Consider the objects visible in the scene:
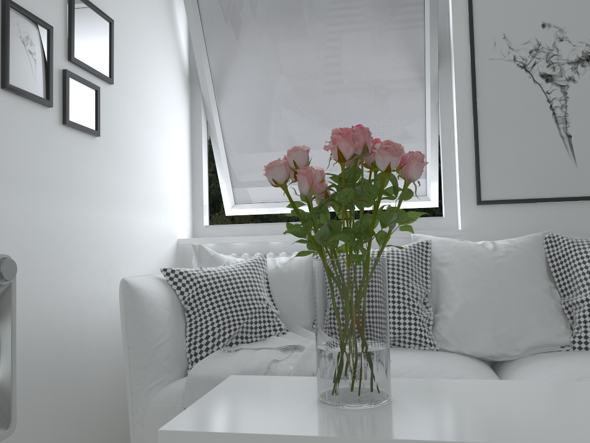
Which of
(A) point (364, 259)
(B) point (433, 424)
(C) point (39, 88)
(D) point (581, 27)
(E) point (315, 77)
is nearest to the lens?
(B) point (433, 424)

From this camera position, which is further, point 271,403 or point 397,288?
point 397,288

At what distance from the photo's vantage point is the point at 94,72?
2082 mm

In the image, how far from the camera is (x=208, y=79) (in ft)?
9.98

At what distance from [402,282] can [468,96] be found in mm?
1070

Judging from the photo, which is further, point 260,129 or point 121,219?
point 260,129

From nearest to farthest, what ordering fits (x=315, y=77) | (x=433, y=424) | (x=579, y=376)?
(x=433, y=424) → (x=579, y=376) → (x=315, y=77)

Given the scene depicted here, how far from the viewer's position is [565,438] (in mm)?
920

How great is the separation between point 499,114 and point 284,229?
4.01ft

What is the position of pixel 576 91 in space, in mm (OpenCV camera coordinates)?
(1320, -609, 2557)

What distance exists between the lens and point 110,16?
224 cm

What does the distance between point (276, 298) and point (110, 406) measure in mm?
775

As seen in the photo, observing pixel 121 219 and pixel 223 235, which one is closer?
pixel 121 219

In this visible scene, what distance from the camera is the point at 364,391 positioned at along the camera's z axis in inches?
44.0

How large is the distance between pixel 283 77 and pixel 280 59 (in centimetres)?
10

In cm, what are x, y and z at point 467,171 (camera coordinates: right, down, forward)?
(84, -24, 264)

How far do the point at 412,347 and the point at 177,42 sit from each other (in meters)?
2.00

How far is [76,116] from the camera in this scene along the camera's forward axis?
1.96m

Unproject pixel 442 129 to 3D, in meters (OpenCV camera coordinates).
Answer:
(0.76, -0.47, 2.81)

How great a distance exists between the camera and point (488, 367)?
6.43 feet

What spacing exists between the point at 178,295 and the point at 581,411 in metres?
1.42

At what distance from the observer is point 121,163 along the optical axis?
2.28 metres

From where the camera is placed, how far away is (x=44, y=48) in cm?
179
